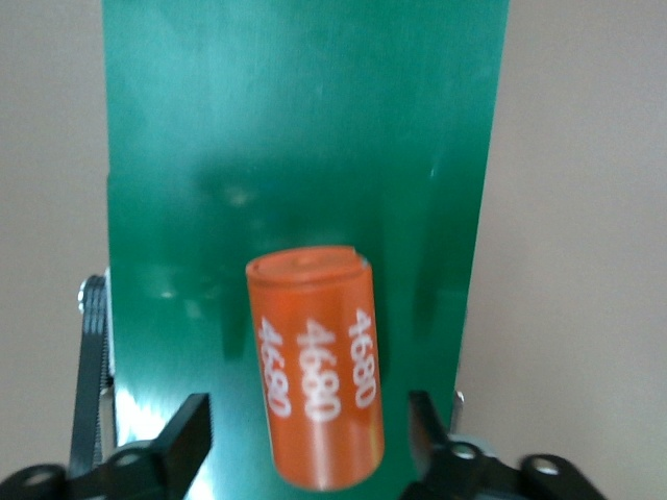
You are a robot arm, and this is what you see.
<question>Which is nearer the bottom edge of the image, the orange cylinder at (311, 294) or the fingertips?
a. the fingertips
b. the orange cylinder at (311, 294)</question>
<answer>a</answer>
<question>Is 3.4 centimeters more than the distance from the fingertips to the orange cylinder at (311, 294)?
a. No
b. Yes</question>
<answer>a</answer>
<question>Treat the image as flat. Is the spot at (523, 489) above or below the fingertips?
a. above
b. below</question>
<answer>b</answer>
